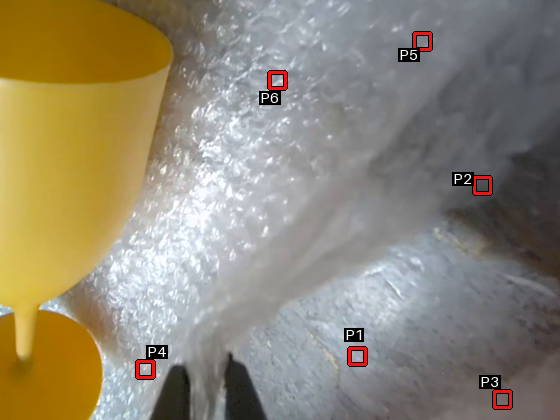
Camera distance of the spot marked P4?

Around 20.6cm.

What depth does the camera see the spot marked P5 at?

Around 10.5cm.

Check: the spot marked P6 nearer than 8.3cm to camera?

No.

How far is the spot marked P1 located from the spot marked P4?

Around 11.3cm.

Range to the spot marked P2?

Around 11.2cm.

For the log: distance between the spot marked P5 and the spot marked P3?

Around 9.2cm.

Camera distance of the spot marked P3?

Around 12.9cm.

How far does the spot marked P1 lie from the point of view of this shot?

Around 14.6cm.

